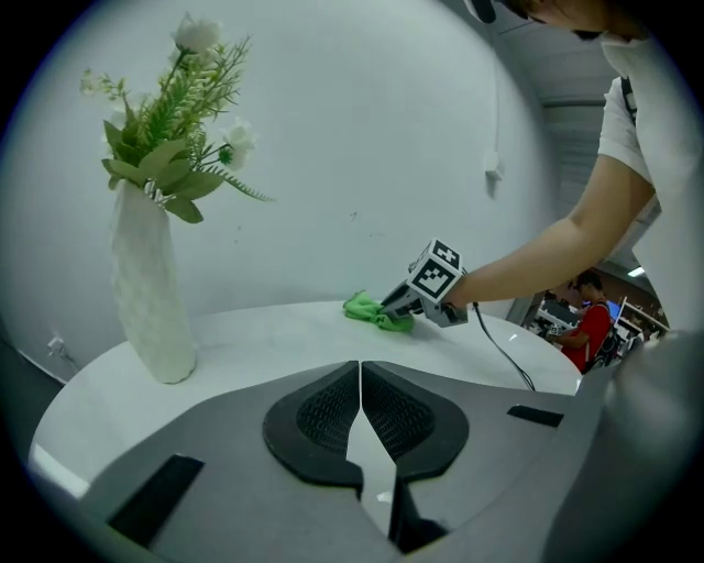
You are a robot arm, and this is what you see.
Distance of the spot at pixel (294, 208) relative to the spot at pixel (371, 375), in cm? Going straight from the spot at pixel (371, 375) to the spot at pixel (294, 208) covers 33.2cm.
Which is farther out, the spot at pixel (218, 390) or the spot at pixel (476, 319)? Of the spot at pixel (218, 390) and the spot at pixel (476, 319), the camera is farther from the spot at pixel (476, 319).
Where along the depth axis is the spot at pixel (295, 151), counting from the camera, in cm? The camera is separated from the spot at pixel (295, 151) by 27.1cm.
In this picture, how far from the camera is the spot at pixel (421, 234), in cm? The spot at pixel (421, 234) is at a depth of 46.3cm.
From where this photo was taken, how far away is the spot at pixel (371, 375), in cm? Seen from the camera, the spot at pixel (371, 375) lies at a depth of 9.4cm.
